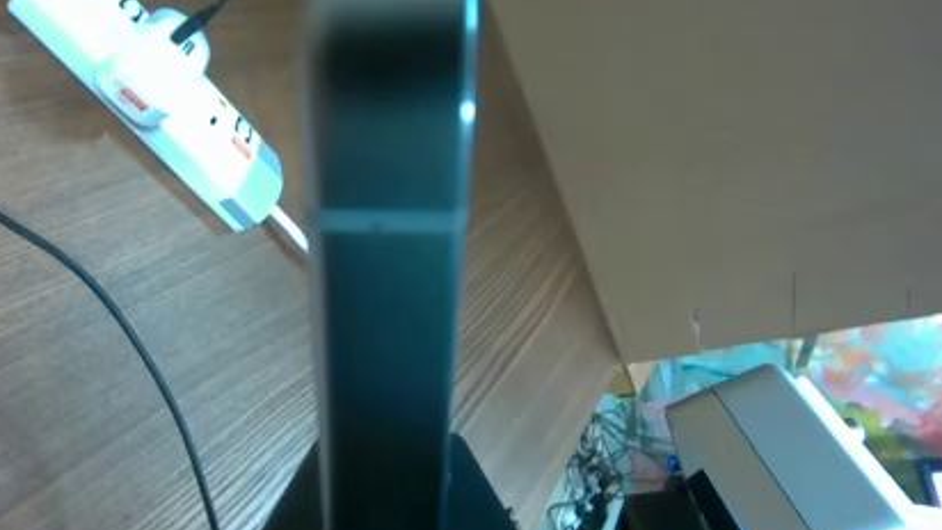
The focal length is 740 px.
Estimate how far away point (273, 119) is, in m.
0.577
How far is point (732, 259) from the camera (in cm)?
87.2
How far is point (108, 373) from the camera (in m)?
0.419
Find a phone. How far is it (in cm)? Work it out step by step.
Location: (394, 140)
Endpoints: (312, 219), (465, 219)
Apparent span = 465 - 312 = 153 px
Physical span ≈ 1.0 cm
Distance = focal length × physical span / apparent span = 740 × 1.0 / 153 = 4.8 cm
